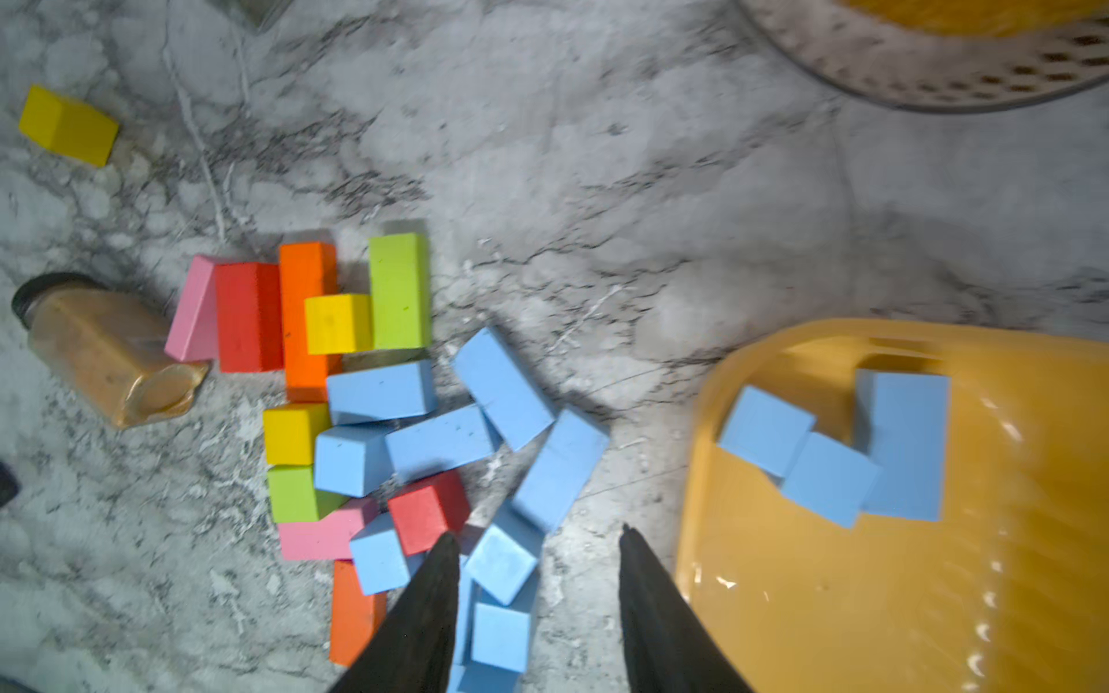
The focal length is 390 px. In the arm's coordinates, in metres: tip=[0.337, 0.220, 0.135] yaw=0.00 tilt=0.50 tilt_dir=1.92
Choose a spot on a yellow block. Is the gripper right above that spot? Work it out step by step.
Yellow block: at (294, 424)
Spot straight below the gripper: (581, 441)
Offset right in the image ≈ -0.162 m
Offset up in the image ≈ 0.003 m
Image right, in the arm's axes = (cos(yaw), sin(yaw)) = (cos(0.00), sin(0.00)) = (1.000, 0.000)
Image up, in the arm's axes = (-sin(yaw), cos(yaw)) = (0.000, 1.000)
Move = offset right × image right + offset up × image up = -0.162 × (1.000, 0.000) + 0.003 × (0.000, 1.000) = (-0.162, 0.003) m
New position = tip + move = (0.337, 0.220) + (-0.162, 0.003) = (0.175, 0.223) m
Distance to move = √((-0.162)² + 0.003²) = 0.162 m
Lined up (within 0.02 m)? 0.162 ≥ 0.02, so no
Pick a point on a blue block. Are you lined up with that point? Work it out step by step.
Blue block: at (517, 408)
Spot straight below the gripper: (581, 441)
Offset right in the image ≈ -0.035 m
Offset up in the image ≈ 0.014 m
Image right, in the arm's axes = (cos(yaw), sin(yaw)) = (cos(0.00), sin(0.00)) = (1.000, 0.000)
Image up, in the arm's axes = (-sin(yaw), cos(yaw)) = (0.000, 1.000)
Move = offset right × image right + offset up × image up = -0.035 × (1.000, 0.000) + 0.014 × (0.000, 1.000) = (-0.035, 0.014) m
New position = tip + move = (0.337, 0.220) + (-0.035, 0.014) = (0.302, 0.234) m
Distance to move = √((-0.035)² + 0.014²) = 0.038 m
Lined up (within 0.02 m)? 0.038 ≥ 0.02, so no
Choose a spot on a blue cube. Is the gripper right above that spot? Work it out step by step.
Blue cube: at (768, 427)
Spot straight below the gripper: (581, 441)
Offset right in the image ≈ 0.082 m
Offset up in the image ≈ 0.014 m
Image right, in the arm's axes = (cos(yaw), sin(yaw)) = (cos(0.00), sin(0.00)) = (1.000, 0.000)
Image up, in the arm's axes = (-sin(yaw), cos(yaw)) = (0.000, 1.000)
Move = offset right × image right + offset up × image up = 0.082 × (1.000, 0.000) + 0.014 × (0.000, 1.000) = (0.082, 0.014) m
New position = tip + move = (0.337, 0.220) + (0.082, 0.014) = (0.419, 0.234) m
Distance to move = √(0.082² + 0.014²) = 0.083 m
Lined up (within 0.02 m)? 0.083 ≥ 0.02, so no
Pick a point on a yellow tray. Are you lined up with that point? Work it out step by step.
Yellow tray: at (964, 602)
Spot straight below the gripper: (581, 441)
Offset right in the image ≈ 0.179 m
Offset up in the image ≈ -0.065 m
Image right, in the arm's axes = (cos(yaw), sin(yaw)) = (cos(0.00), sin(0.00)) = (1.000, 0.000)
Image up, in the arm's axes = (-sin(yaw), cos(yaw)) = (0.000, 1.000)
Move = offset right × image right + offset up × image up = 0.179 × (1.000, 0.000) + (-0.065) × (0.000, 1.000) = (0.179, -0.065) m
New position = tip + move = (0.337, 0.220) + (0.179, -0.065) = (0.516, 0.155) m
Distance to move = √(0.179² + (-0.065)²) = 0.190 m
Lined up (within 0.02 m)? 0.190 ≥ 0.02, so no
